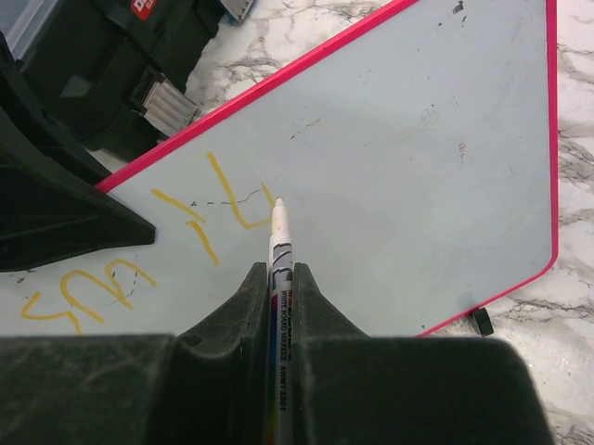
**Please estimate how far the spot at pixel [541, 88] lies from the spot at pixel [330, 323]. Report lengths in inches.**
9.0

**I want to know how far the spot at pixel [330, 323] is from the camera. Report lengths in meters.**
0.086

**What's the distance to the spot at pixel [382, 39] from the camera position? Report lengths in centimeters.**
18.9

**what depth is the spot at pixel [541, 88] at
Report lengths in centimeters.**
22.6

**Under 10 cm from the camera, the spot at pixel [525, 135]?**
No

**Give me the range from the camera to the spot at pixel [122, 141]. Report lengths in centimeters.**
49.6

